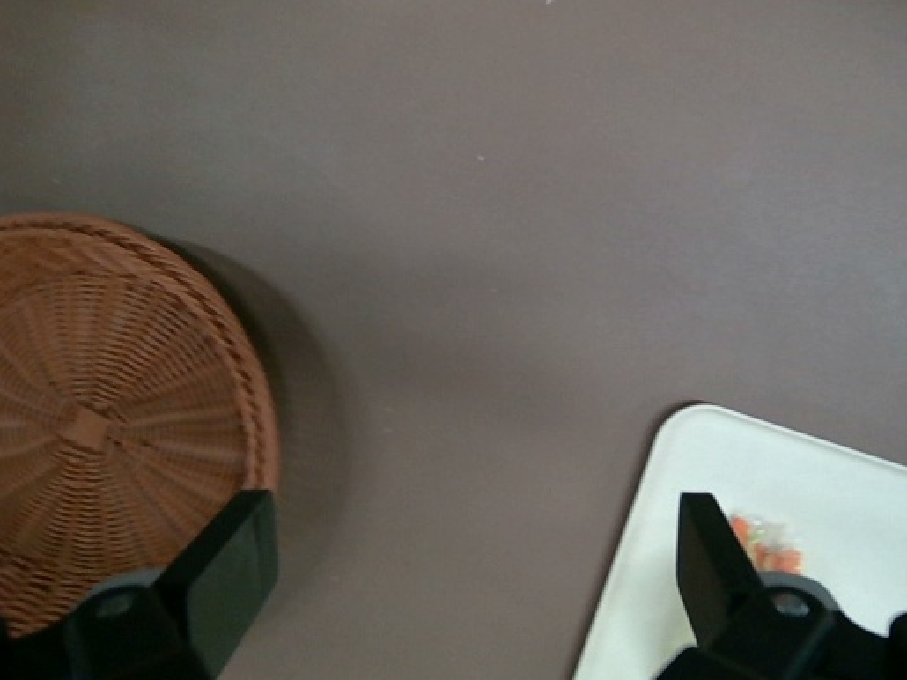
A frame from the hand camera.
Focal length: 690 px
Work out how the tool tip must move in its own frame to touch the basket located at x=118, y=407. left: 26.8 cm, down: 8.3 cm and forward: 28.9 cm
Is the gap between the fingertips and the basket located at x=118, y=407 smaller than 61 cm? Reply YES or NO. YES
